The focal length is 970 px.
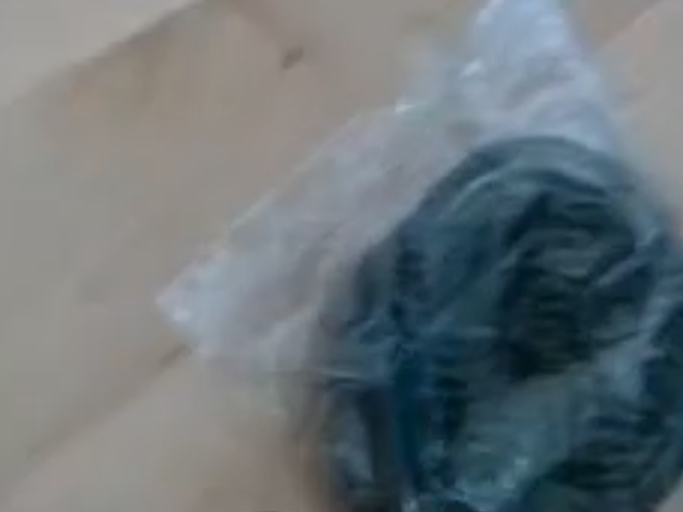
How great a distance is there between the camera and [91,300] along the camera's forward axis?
14.7cm

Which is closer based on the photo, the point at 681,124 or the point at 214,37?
the point at 214,37

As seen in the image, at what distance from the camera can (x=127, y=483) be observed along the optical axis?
142 mm

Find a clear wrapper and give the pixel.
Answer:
(525, 360)

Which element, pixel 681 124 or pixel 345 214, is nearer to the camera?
pixel 345 214

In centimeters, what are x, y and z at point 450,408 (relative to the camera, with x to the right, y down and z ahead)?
(1.8, 2.6, 16.6)

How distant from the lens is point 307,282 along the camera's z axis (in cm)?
16.6

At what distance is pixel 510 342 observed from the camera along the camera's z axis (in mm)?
175

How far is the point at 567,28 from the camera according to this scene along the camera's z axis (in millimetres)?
212

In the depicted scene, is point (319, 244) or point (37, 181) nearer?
point (37, 181)

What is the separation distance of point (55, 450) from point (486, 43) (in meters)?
0.117

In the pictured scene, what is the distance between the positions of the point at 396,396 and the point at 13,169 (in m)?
0.072

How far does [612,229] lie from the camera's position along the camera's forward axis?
0.194 metres

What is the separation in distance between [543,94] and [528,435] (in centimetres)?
7.3

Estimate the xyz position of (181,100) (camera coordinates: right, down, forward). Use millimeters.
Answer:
(-27, -26, 164)

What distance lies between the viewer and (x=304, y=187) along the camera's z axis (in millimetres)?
171

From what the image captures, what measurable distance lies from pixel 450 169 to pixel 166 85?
56 millimetres

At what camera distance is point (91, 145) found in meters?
0.154
